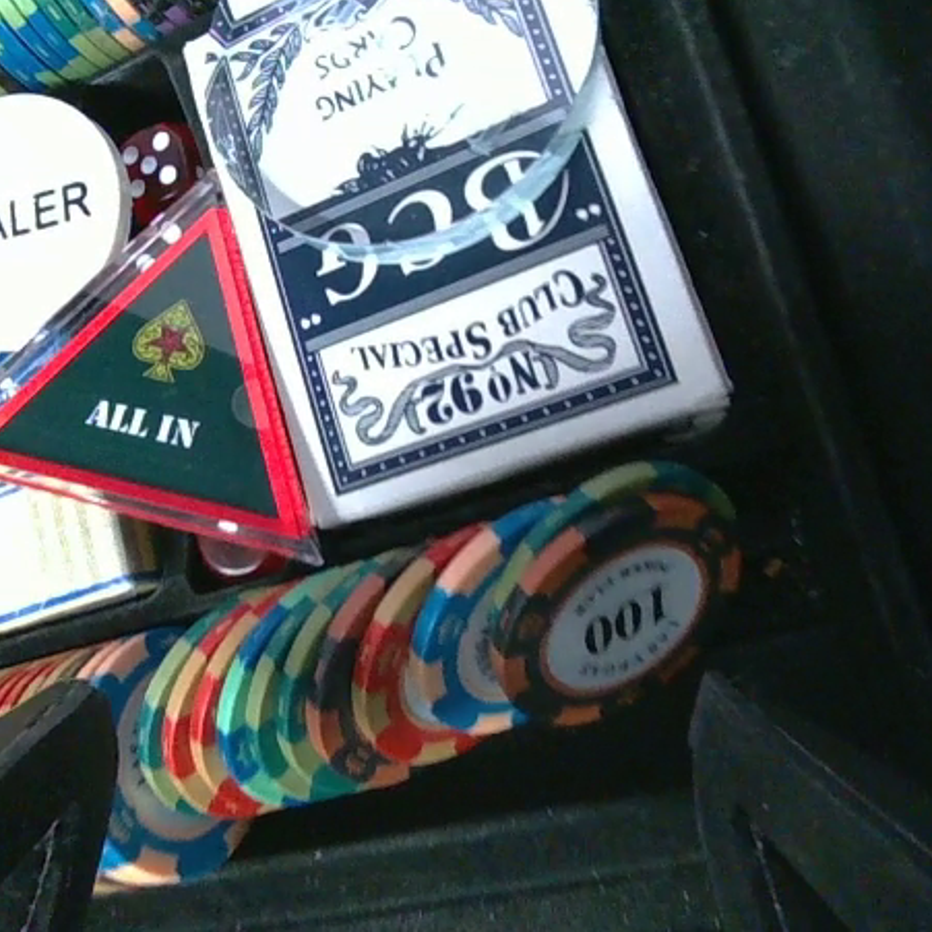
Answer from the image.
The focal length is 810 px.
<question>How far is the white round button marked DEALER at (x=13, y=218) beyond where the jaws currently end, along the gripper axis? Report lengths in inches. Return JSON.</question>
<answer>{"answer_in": 2.9}</answer>
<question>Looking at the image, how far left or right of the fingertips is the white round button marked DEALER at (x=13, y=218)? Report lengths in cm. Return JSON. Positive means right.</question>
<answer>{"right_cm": -7.0}</answer>
